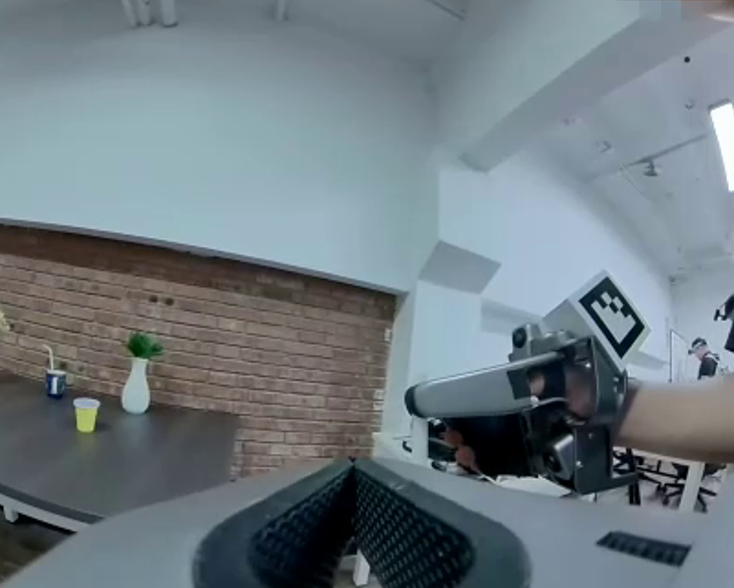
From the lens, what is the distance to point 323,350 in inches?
50.24

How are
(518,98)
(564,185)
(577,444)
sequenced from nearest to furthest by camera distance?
(577,444), (518,98), (564,185)

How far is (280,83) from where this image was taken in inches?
51.99

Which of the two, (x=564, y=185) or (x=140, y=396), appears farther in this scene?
(x=564, y=185)

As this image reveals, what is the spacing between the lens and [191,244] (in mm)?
1005

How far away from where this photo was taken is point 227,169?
112.2 centimetres

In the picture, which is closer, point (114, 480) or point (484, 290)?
point (114, 480)

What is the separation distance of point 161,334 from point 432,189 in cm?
140.7

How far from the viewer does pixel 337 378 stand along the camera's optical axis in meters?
1.28

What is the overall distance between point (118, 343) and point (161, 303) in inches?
10.46

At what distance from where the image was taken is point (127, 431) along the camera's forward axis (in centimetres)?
60.0

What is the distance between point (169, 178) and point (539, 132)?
5.538 ft

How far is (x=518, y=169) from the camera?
1.97 meters

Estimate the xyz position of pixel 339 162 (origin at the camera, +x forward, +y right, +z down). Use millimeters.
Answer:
(1351, -134, -671)

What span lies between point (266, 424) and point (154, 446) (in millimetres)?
582

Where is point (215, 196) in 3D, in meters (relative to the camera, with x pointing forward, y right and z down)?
(1.079, -0.643, -0.430)

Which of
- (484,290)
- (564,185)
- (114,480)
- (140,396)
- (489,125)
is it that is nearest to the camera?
(114,480)

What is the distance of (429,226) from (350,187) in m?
0.43

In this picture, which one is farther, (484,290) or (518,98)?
(484,290)

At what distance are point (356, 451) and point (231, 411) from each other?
63.6 cm

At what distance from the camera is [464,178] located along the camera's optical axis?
136.1cm

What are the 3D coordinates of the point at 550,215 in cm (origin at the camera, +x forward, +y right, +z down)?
(201.9, 147.5, -66.5)

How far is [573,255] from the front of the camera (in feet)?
6.79
